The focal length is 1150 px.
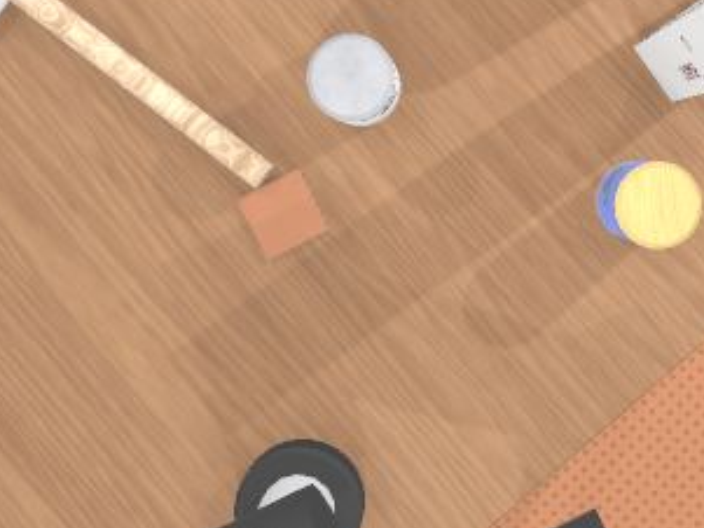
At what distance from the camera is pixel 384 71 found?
848mm

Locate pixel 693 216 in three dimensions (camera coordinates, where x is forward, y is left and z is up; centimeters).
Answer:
(83.8, -25.5, 3.5)

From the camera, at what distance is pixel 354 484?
0.968 metres

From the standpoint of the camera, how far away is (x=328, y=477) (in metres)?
0.967

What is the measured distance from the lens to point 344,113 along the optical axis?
0.853m

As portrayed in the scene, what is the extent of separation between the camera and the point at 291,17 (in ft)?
3.186

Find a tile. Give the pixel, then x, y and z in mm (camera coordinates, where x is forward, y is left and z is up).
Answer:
(284,213), at (980, 57, 43)

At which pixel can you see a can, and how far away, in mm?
(649, 204), 840 mm

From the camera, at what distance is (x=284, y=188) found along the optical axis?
97.8 cm

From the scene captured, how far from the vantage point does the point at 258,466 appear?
0.973 m

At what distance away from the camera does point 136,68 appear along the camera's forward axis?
96.3 cm

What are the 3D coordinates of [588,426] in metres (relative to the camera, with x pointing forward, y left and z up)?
(0.981, -0.202, -0.138)
